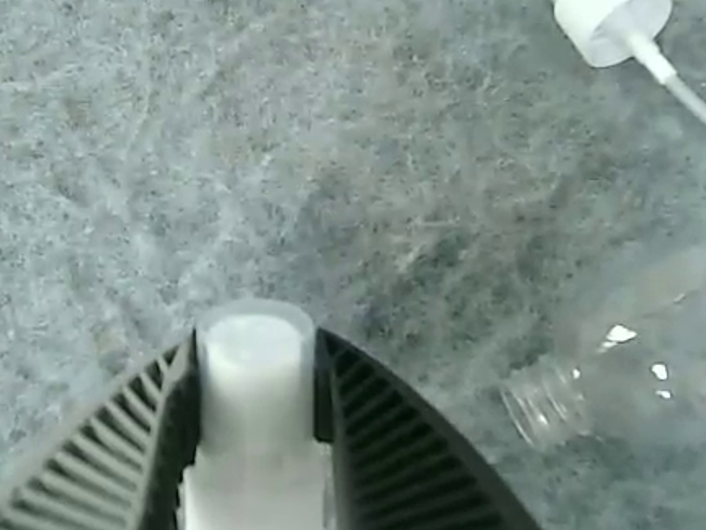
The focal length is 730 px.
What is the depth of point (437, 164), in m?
0.187
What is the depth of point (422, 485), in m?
0.097
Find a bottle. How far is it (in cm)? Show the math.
Location: (705, 336)
Edge pixels: (647, 261), (696, 439)
Size in pixels = √((696 - 647)² + (439 - 261)²) = 185 px
Physical size ≈ 4.2 cm
Distance from the camera = focal length · physical size / size in pixels = 730 · 4.2 / 185 = 16.6 cm
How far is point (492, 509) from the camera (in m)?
0.090
